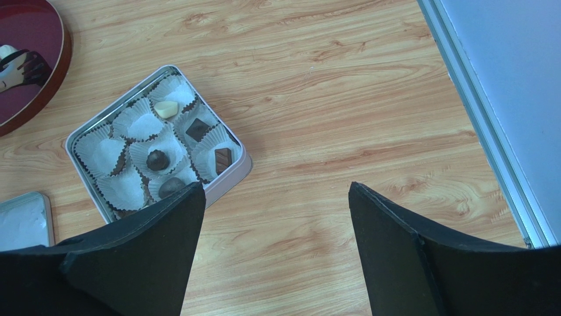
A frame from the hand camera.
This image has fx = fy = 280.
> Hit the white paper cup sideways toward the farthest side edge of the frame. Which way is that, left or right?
Right
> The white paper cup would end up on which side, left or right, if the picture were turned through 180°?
Right
